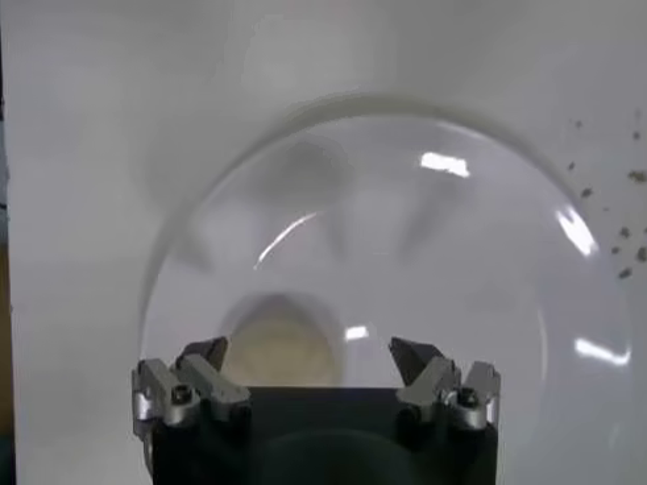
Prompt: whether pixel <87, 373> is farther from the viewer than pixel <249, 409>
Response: Yes.

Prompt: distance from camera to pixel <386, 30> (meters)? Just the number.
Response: 0.308

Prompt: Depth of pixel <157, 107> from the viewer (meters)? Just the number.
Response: 0.288

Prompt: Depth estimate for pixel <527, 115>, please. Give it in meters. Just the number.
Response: 0.320

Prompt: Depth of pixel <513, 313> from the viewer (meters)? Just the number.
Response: 0.313

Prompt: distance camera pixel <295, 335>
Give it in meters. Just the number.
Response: 0.281

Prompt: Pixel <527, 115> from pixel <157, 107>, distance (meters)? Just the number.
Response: 0.262

